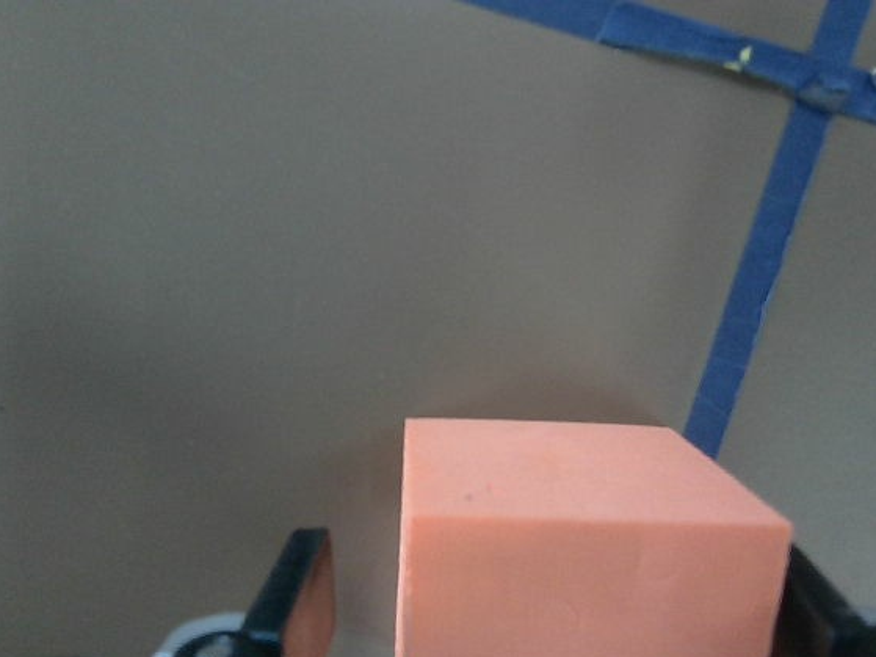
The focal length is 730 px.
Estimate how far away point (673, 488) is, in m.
0.13
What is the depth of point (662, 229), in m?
0.16
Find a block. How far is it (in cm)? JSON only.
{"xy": [591, 573], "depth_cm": 11.2}
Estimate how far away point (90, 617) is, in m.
0.17
